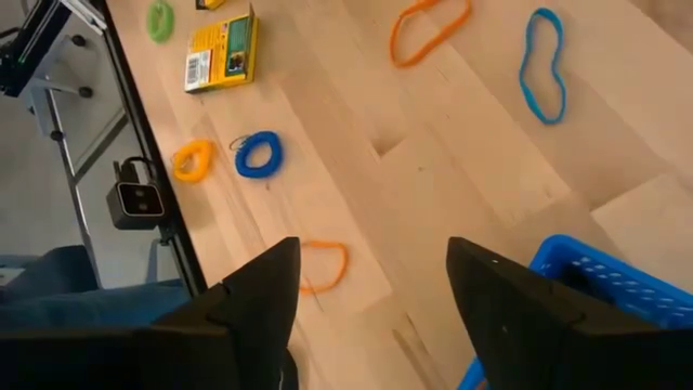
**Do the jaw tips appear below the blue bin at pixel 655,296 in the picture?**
No.

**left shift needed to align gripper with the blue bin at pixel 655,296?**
No

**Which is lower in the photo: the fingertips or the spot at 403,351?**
The spot at 403,351.

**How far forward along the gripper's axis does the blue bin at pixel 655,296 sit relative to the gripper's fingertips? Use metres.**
0.045 metres.

